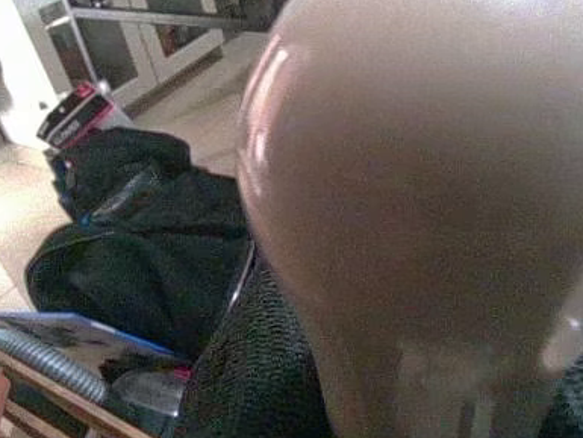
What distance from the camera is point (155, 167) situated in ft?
3.617

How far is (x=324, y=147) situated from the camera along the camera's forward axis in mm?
68

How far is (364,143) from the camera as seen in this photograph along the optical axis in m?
0.066

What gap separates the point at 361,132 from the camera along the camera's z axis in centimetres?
6.6

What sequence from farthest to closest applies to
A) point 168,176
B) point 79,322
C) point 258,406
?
point 168,176 → point 79,322 → point 258,406

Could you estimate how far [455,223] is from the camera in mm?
66

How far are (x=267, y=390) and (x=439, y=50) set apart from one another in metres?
0.039

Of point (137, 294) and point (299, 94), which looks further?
point (137, 294)

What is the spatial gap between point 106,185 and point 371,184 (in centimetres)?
108.7

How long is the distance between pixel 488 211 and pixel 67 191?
1226 mm

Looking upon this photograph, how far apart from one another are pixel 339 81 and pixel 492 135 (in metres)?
0.018

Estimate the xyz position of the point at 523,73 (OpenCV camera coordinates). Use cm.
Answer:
(2.4, -1.5, 6.3)

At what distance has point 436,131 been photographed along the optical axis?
0.208ft

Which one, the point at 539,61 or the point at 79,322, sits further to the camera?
the point at 79,322

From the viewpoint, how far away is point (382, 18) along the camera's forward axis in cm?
6.6

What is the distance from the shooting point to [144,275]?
0.736 meters

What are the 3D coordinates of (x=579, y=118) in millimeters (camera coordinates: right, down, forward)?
(31, -11, 63)

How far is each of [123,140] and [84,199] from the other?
125 millimetres

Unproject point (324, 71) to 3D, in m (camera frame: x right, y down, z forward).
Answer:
(0.004, -0.016, 0.068)

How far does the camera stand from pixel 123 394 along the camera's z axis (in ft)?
2.256

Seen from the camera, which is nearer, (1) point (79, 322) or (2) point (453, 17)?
(2) point (453, 17)

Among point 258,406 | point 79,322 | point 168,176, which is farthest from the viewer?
point 168,176
